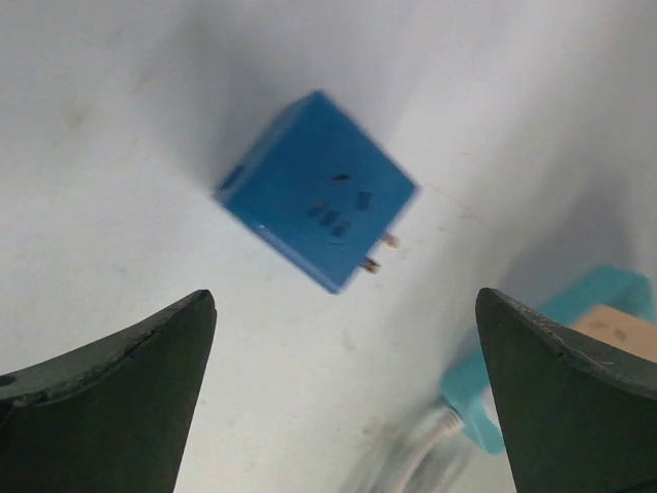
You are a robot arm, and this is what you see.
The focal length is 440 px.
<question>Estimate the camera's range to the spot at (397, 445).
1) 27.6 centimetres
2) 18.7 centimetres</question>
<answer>1</answer>
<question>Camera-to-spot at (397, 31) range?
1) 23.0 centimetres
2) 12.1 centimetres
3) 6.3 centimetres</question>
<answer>1</answer>
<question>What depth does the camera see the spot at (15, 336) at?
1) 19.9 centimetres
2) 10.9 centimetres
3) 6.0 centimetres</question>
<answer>1</answer>
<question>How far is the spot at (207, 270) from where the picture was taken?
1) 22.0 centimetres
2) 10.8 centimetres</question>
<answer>1</answer>
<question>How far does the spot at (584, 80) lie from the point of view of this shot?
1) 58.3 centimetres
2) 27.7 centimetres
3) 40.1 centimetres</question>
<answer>2</answer>
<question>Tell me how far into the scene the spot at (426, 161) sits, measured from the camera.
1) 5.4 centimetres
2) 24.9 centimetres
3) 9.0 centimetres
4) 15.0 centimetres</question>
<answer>2</answer>
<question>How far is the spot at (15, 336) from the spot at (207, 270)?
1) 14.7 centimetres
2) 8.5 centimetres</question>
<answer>2</answer>
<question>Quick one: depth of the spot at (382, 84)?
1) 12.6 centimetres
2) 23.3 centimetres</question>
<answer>2</answer>
